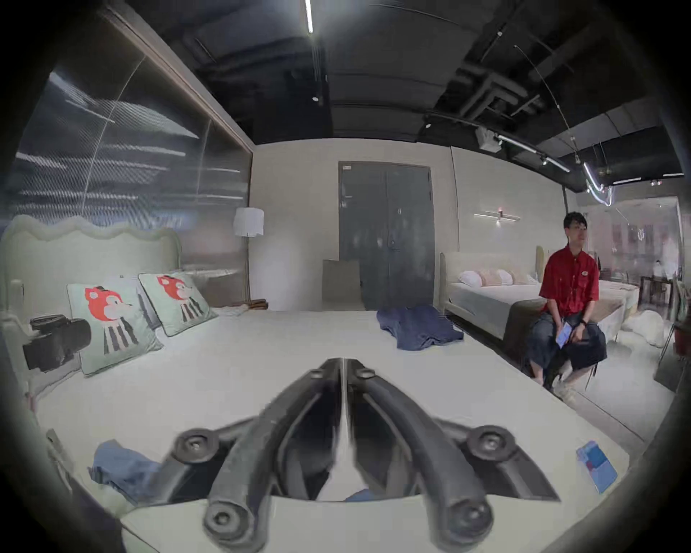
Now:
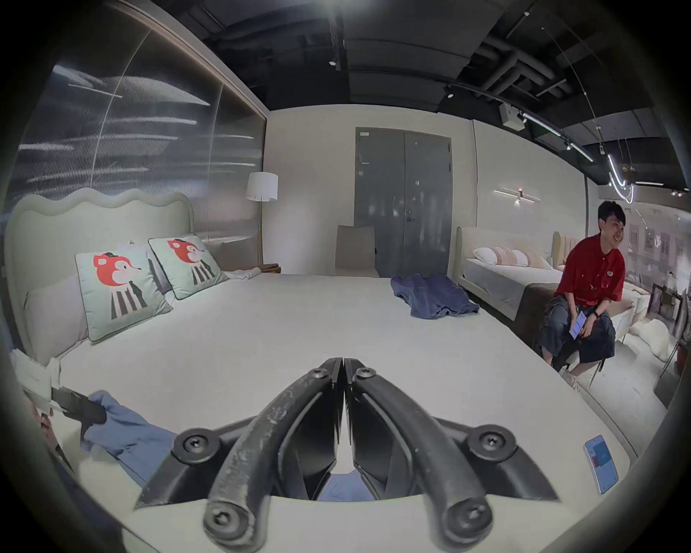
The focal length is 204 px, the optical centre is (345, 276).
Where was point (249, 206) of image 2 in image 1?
[236, 240]
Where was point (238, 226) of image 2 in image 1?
[225, 261]
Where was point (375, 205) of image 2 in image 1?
[359, 236]
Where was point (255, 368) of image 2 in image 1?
[249, 407]
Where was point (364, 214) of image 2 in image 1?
[348, 245]
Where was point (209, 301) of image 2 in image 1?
[199, 339]
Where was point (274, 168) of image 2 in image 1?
[260, 203]
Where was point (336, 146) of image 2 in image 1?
[320, 180]
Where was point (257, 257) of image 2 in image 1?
[244, 292]
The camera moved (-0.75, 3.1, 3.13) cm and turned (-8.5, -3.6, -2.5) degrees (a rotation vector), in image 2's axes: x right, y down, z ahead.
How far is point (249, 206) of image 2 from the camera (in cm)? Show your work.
In image 1: (236, 240)
Lens distortion: too large to triangulate
Depth ≈ 244.6 cm
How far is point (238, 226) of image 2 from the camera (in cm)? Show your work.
In image 1: (225, 261)
Lens distortion: too large to triangulate
Depth ≈ 222.9 cm
